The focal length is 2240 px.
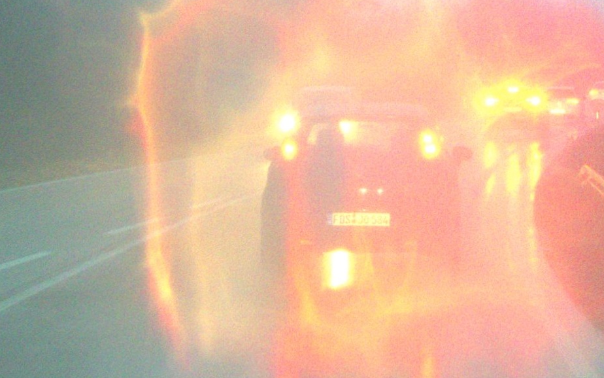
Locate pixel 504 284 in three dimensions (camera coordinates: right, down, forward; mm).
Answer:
(1559, 733, 17238)

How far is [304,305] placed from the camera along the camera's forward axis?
17396mm

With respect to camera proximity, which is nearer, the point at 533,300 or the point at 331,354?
the point at 533,300

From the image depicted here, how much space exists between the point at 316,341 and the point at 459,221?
4.71 feet

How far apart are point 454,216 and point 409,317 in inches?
33.5

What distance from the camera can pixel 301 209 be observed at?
17.3 m

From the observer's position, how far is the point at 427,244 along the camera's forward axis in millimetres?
17344

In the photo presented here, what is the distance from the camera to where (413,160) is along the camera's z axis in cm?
1732

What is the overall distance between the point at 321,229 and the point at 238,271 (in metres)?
0.73

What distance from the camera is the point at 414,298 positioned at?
1732 cm

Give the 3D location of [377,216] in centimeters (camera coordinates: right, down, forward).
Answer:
(58, 21, 1731)

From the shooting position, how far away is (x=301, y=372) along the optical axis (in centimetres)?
1720

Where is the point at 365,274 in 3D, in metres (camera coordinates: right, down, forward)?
(0.49, 0.66, 17.29)

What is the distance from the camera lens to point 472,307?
1731 cm

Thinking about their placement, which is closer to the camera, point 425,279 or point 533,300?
point 533,300

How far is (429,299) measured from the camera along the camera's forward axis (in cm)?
1730

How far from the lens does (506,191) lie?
57.3ft

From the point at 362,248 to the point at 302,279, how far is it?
53cm

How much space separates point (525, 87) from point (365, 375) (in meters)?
48.1

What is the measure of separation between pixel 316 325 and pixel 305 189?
3.43 feet

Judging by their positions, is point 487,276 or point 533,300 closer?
point 533,300
